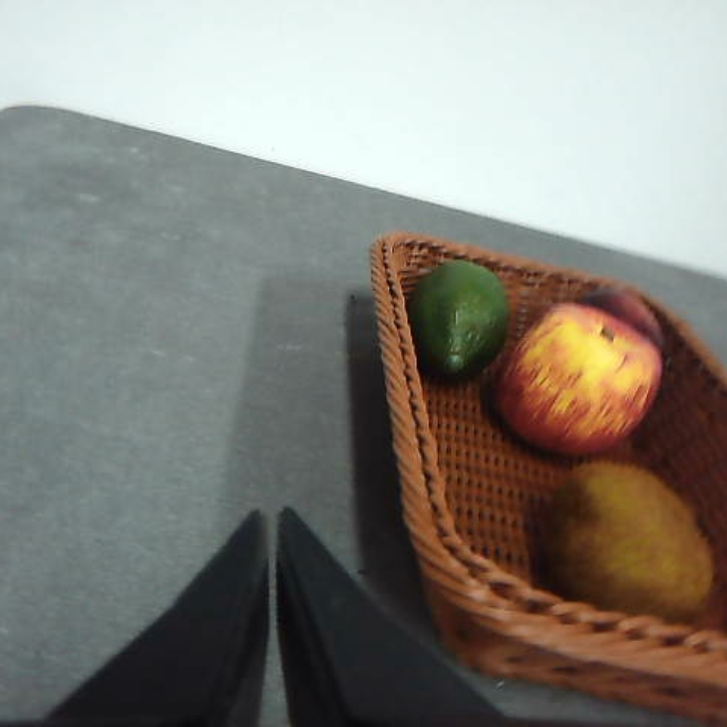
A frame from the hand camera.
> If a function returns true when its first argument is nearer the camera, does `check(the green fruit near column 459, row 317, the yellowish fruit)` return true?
No
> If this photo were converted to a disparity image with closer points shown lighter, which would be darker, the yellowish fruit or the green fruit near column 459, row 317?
The green fruit
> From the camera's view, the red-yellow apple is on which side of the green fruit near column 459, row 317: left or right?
Right
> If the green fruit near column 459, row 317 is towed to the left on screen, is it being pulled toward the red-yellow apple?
No
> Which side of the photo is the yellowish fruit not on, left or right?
Left
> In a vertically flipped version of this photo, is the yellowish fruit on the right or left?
Right
